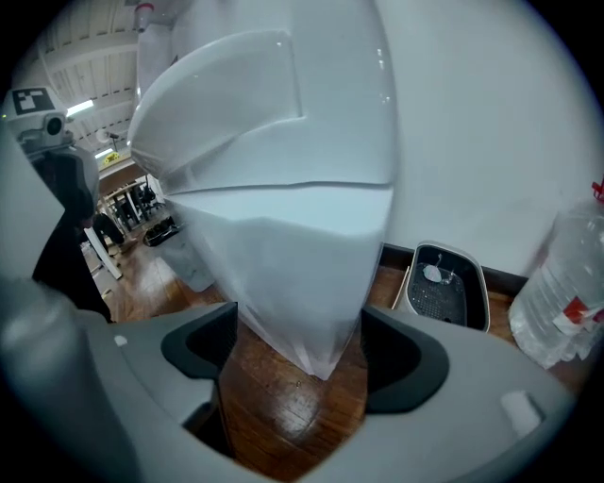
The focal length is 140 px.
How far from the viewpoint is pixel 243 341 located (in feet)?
1.010

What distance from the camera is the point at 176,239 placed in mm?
363

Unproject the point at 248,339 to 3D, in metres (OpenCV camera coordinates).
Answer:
(-0.138, 0.265, 0.310)

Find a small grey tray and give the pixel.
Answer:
(444,289)

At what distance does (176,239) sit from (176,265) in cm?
10.4

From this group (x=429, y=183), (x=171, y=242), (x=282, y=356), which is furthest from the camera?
(x=171, y=242)

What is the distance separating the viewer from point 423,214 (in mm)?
279

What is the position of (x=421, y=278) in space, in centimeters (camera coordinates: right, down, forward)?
(26.7, 9.3, 25.6)

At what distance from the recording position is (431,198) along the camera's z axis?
251 millimetres

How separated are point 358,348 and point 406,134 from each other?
479mm

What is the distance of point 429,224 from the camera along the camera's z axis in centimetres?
27.8

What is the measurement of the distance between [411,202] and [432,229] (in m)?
0.092

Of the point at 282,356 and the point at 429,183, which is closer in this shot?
the point at 429,183

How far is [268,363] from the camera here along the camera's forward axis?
0.859 ft

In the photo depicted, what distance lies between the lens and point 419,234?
0.997ft

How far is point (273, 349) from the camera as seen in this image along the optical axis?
0.287 meters

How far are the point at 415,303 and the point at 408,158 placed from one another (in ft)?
0.980
